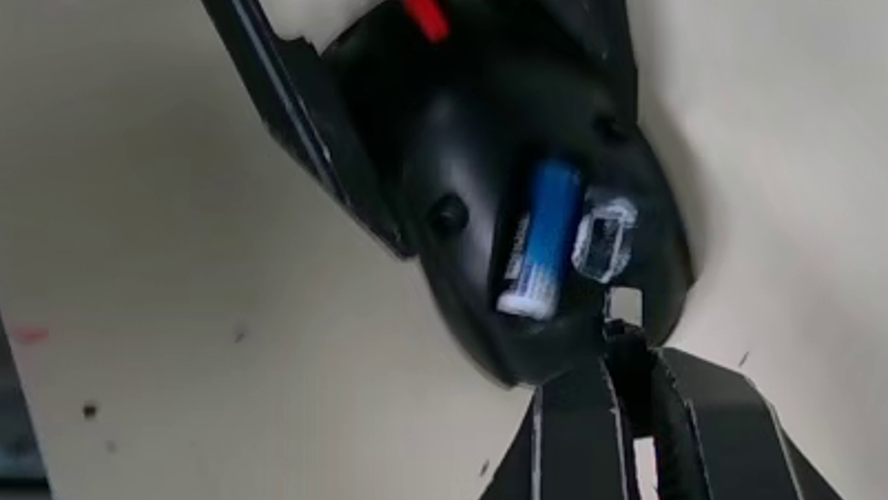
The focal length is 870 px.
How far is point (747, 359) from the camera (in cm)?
19.6
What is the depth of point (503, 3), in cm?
20.2
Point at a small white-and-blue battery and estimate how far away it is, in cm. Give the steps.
Pixel: (539, 237)
Edge pixels: (523, 318), (567, 163)
Size in the image = √((567 − 523)² + (318 − 163)²) = 161 px
Real size ≈ 3.4 cm
Depth = focal length × real size / size in the image = 870 × 3.4 / 161 = 18.4 cm
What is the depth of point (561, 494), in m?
0.070
